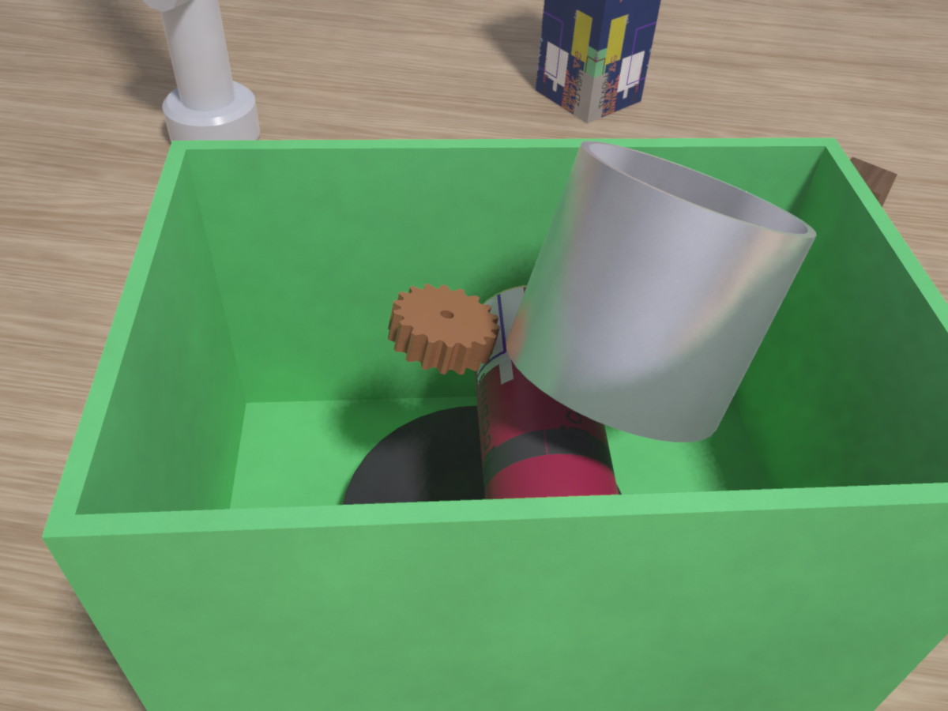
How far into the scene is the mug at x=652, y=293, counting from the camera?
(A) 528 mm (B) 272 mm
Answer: B
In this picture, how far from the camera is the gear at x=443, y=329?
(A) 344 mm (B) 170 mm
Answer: A
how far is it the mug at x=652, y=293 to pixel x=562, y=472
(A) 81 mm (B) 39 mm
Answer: A
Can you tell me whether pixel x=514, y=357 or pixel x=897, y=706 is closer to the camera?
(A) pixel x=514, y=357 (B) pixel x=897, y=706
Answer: A
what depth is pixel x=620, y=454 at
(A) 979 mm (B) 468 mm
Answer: B
